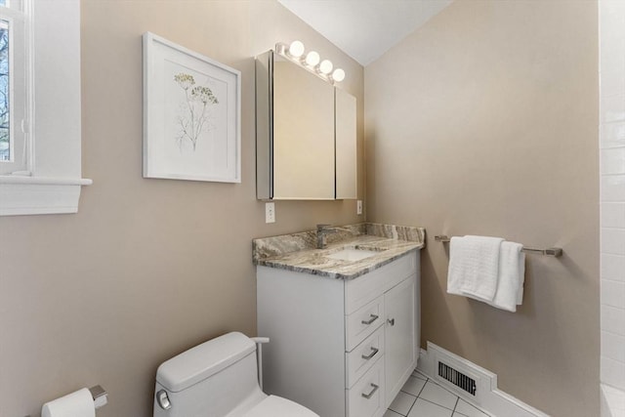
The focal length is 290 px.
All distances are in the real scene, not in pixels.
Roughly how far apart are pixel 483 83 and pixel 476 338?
152cm

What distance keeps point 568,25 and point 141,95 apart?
6.27 feet

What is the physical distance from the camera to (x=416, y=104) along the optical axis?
6.84ft

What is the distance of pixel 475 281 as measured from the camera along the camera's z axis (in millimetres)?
1632

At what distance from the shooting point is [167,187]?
1187 millimetres

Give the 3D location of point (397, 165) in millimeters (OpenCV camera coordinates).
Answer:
(644, -324, 2217)

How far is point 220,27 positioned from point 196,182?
741mm

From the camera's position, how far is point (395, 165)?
87.8 inches

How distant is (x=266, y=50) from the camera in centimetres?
161

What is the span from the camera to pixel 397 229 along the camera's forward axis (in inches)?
87.4

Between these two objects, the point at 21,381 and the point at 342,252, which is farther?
the point at 342,252

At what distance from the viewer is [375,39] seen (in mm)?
2156

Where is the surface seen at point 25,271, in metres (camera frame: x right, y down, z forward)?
(-0.84, 0.19, 0.86)

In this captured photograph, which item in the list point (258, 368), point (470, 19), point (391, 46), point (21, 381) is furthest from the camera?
point (391, 46)

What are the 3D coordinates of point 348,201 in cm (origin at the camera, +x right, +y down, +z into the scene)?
(28, -5, 228)

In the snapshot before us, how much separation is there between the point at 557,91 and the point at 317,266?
1.43 meters

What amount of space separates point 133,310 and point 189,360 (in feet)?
0.93

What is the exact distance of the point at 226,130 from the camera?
138 centimetres

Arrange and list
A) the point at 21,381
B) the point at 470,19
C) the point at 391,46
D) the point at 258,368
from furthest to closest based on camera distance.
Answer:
the point at 391,46
the point at 470,19
the point at 258,368
the point at 21,381

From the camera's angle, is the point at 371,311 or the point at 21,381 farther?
the point at 371,311

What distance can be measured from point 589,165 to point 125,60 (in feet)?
6.48

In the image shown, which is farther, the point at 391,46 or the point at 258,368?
the point at 391,46

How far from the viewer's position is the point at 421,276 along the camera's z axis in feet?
6.85
